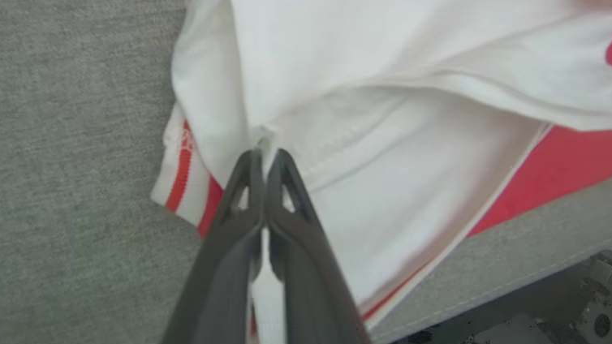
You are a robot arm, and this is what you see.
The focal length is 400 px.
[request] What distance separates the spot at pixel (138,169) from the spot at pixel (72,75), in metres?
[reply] About 0.034 meters.
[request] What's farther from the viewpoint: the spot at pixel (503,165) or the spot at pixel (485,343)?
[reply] The spot at pixel (485,343).
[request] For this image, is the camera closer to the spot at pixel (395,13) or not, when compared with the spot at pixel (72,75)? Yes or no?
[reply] No.
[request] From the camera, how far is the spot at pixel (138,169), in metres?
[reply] About 0.115 meters.
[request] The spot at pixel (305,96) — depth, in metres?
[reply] About 0.121 meters.
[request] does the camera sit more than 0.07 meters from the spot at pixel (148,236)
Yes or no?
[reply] Yes.
